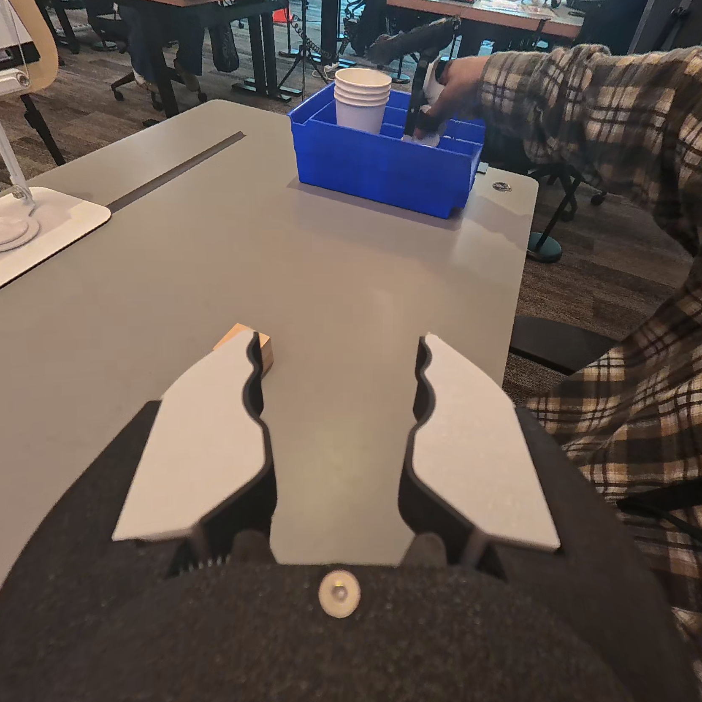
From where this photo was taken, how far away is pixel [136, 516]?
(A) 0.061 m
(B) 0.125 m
A
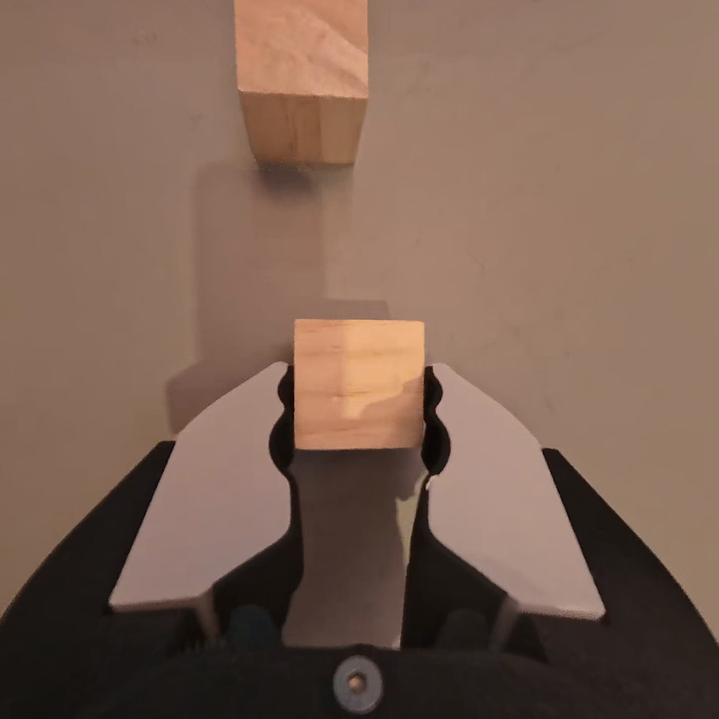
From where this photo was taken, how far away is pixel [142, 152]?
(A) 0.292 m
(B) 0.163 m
B
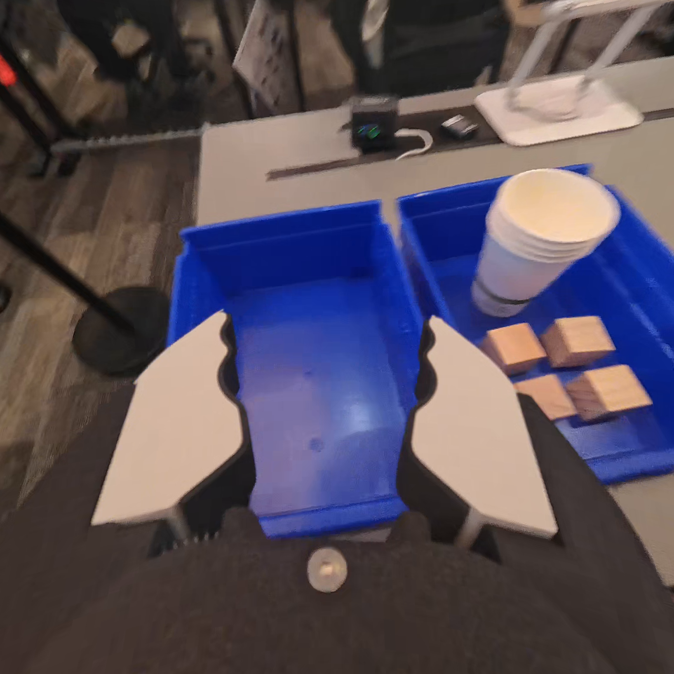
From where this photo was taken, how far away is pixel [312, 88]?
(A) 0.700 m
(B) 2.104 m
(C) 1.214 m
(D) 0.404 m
B
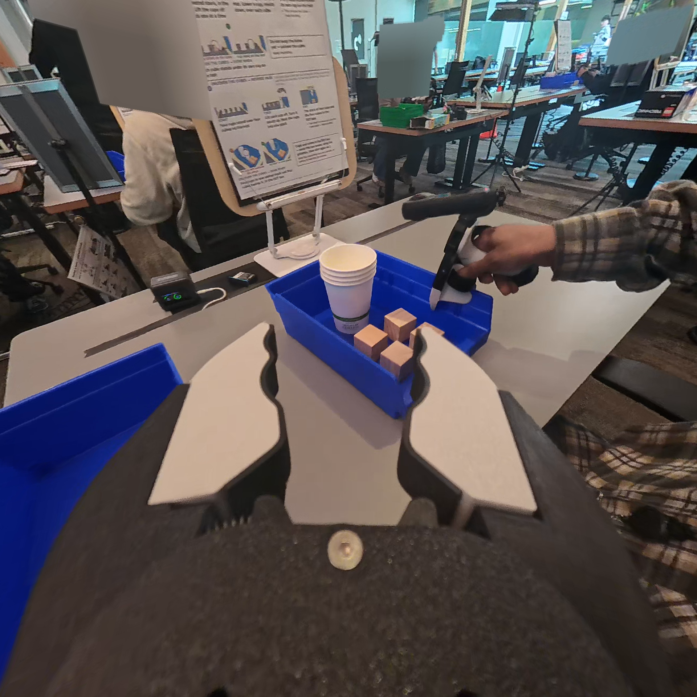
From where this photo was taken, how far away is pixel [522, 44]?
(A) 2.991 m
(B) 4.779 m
B
